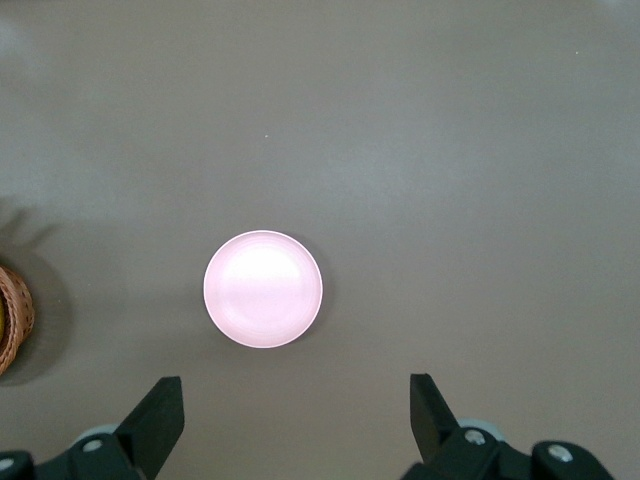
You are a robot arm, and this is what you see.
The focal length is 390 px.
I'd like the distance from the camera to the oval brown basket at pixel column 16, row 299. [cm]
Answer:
60 cm
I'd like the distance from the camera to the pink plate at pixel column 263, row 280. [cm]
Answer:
66 cm
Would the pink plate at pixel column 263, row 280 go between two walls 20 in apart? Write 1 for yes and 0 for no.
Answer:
1
